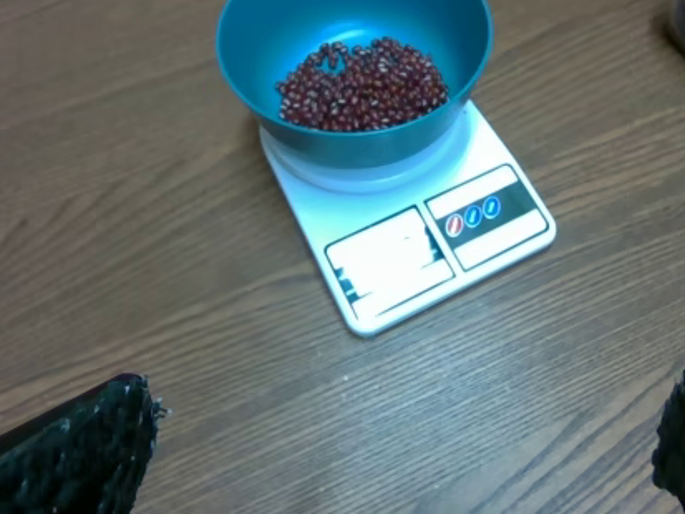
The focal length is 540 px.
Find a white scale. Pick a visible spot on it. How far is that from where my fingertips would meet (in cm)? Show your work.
Where the fingertips would meet: pixel (411, 407), depth ≈ 9.5 cm
White scale: pixel (417, 224), depth ≈ 35.5 cm
Forward = object depth - fingertip depth = 35.5 - 9.5 = 26.0 cm
Right of the fingertips ≈ 0.1 cm
Down from the fingertips ≈ -2.9 cm
Straight-line distance = sqrt(forward^2 + right^2 + down^2) = sqrt(26.0^2 + 0.1^2 + (-2.9)^2) = 26.2 cm
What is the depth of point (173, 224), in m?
0.379
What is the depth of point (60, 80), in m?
0.445
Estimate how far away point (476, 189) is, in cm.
36.8
